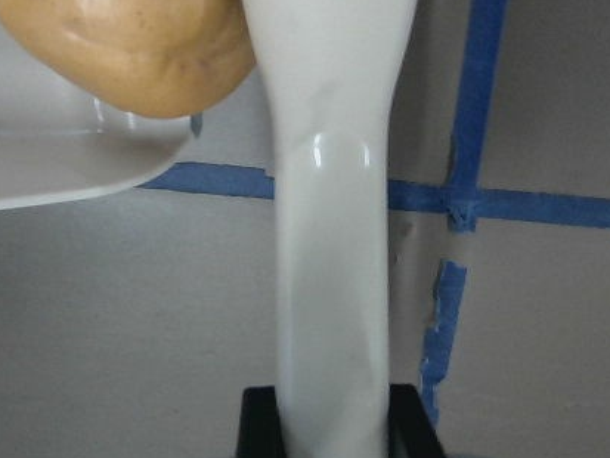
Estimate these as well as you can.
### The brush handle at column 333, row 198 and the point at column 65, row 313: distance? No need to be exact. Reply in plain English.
A straight line from the brush handle at column 333, row 198 to the point at column 65, row 313 would be 15 centimeters long.

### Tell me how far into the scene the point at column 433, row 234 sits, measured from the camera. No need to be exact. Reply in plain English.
The point at column 433, row 234 has a depth from the camera of 23 centimeters.

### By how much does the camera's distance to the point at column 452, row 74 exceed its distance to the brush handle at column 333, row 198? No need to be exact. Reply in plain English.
The point at column 452, row 74 sits deeper in the scene than the brush handle at column 333, row 198, by 8 centimeters.

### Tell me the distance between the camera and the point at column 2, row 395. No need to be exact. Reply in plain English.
The point at column 2, row 395 appears at a camera distance of 27 centimeters.

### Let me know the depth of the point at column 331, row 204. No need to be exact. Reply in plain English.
The point at column 331, row 204 has a depth from the camera of 13 centimeters.

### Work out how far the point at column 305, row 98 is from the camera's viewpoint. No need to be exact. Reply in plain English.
The z-distance from the camera to the point at column 305, row 98 is 13 centimeters.

